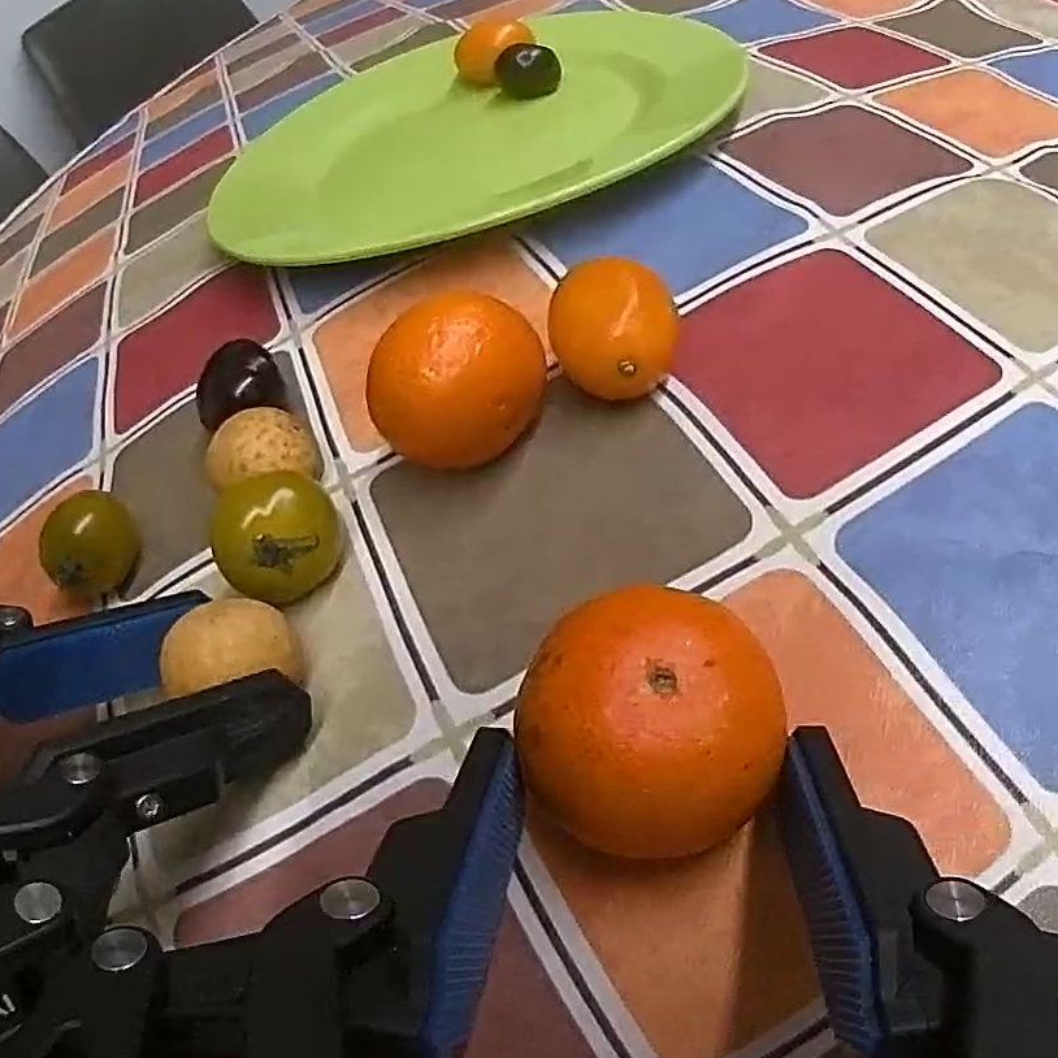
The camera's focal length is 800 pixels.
The z-distance from the camera to the rough peel at (x=650, y=720) is 4 inches.
The distance between the lens and the checkered vinyl tablecloth at (x=1027, y=549) is 6 inches.
